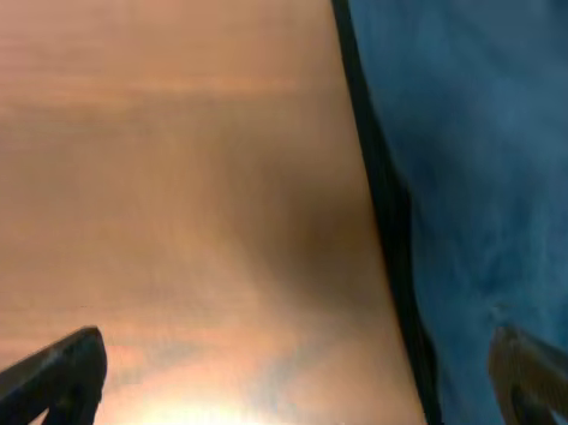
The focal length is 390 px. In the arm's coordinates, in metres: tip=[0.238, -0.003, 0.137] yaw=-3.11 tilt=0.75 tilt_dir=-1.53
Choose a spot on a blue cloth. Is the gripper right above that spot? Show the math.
Blue cloth: pixel (537, 168)
Spot straight below the gripper: (296, 349)
Offset right in the picture ≈ 0.163 m
Offset up in the picture ≈ 0.117 m
Picture right, in the arm's axes = (cos(yaw), sin(yaw)) = (cos(-3.11), sin(-3.11)) = (-1.000, -0.032)
Picture up, in the arm's axes = (-sin(yaw), cos(yaw)) = (0.032, -1.000)
Move = offset right × picture right + offset up × picture up = 0.163 × (-1.000, -0.032) + 0.117 × (0.032, -1.000) = (-0.159, -0.122) m
New position = tip + move = (0.238, -0.003) + (-0.159, -0.122) = (0.079, -0.125) m
Length of the move = √((-0.159)² + (-0.122)²) = 0.200 m
Lined up (within 0.02 m)? 0.200 ≥ 0.02, so no
